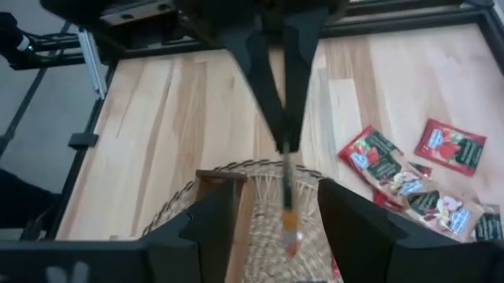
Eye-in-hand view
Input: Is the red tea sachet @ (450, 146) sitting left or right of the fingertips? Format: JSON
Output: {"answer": "right"}
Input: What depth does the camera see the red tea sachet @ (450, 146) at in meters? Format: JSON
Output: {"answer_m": 0.368}
